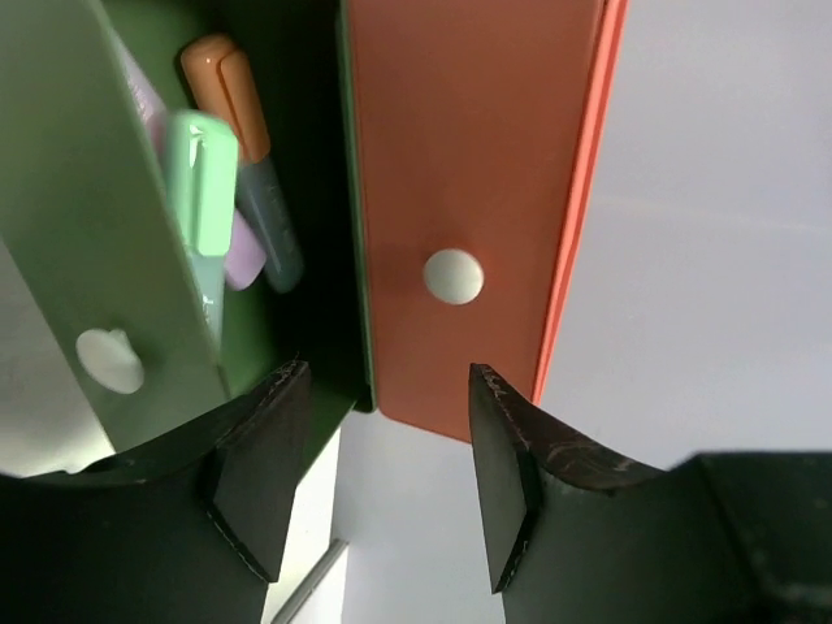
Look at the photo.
[request] left/right distance from the fingertips to the orange highlighter seen at <217, 72>
Report lengths in centimetres. Roughly is fine. Don't use digits.
[reply] left six centimetres
[request] After a 19 centimetres push forward along its pointing axis, is the end effector still shy of the orange highlighter seen at <217, 72>? True or false?
[reply] false
[request] How far is the pink highlighter seen at <247, 256> from the end effector fingertips? Report lengths in centimetres. Roughly is fine. Don't use digits.
[reply] ten centimetres
